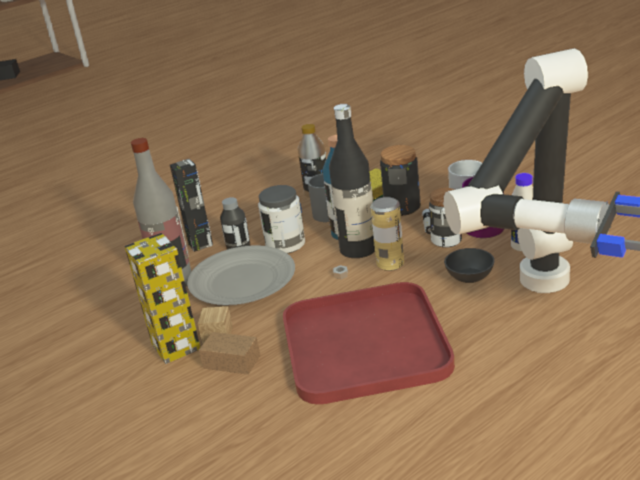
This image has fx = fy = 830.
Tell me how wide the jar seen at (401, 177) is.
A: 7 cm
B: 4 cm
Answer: A: 7 cm
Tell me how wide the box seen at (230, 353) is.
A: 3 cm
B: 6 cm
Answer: B: 6 cm
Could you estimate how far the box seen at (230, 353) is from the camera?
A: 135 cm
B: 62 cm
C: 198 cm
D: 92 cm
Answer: A: 135 cm
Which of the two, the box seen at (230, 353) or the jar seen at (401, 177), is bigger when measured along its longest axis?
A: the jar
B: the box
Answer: A: the jar
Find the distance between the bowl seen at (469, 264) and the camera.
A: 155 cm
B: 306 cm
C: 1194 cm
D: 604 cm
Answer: A: 155 cm
